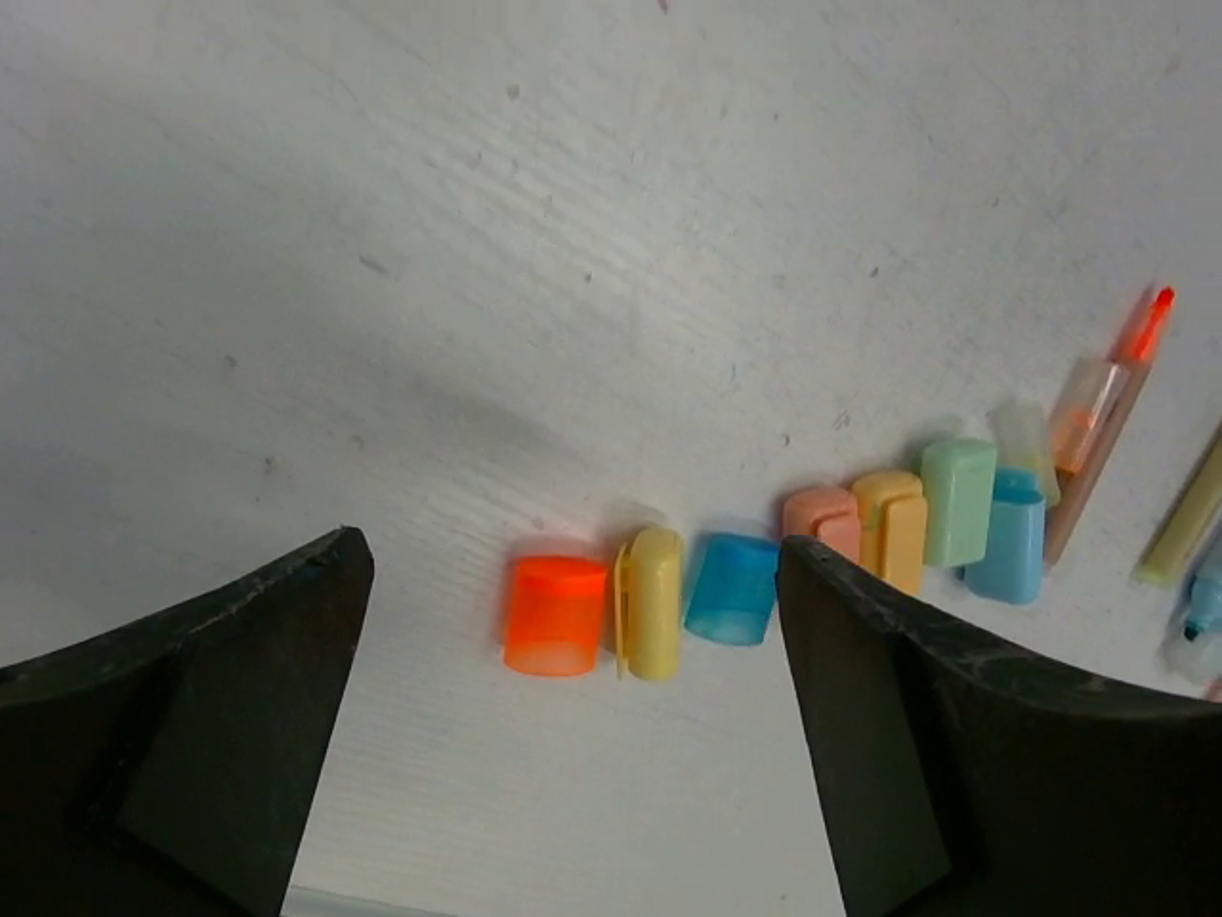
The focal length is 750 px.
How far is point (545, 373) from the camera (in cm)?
20.0
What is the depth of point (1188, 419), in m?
0.280
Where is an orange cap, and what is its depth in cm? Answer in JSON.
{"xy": [558, 593], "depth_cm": 20.5}
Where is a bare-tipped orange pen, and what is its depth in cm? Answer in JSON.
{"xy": [1135, 354], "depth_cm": 25.3}
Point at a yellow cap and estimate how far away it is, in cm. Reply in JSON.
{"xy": [652, 562], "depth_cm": 20.6}
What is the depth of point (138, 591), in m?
0.186
